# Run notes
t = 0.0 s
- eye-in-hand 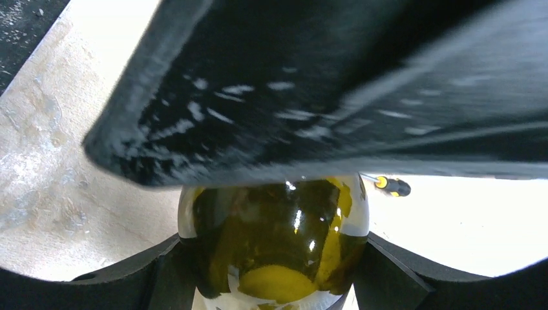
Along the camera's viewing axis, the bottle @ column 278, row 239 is 80 mm out.
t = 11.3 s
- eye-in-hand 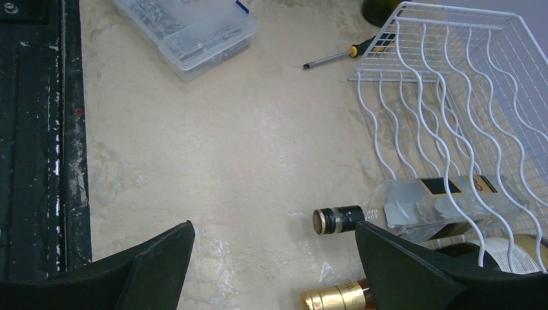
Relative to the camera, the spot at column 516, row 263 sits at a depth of 314 mm.
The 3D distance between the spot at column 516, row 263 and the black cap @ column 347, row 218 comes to 200 mm.
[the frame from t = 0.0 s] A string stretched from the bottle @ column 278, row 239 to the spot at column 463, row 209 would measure 679 mm.
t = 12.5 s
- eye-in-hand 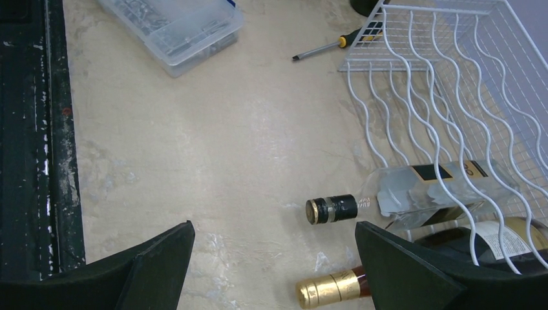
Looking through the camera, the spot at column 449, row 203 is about 317 mm away.
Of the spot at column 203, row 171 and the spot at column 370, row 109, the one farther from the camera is the spot at column 370, row 109.
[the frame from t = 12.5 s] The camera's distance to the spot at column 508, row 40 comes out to 389 mm.
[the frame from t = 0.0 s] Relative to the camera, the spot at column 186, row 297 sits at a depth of 108 mm.
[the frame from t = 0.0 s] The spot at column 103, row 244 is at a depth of 160 mm.
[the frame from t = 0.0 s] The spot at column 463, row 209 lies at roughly 614 mm from the camera.
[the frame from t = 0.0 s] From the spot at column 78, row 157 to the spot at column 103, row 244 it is 52 mm.
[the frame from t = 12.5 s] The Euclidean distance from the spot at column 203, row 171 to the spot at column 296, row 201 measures 123 mm.
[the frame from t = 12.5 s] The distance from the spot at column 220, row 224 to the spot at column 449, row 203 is 266 mm.
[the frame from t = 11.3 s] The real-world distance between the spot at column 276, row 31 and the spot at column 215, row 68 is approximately 135 mm.
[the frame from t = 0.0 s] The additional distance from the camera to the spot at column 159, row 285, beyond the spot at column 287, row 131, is 42 mm.
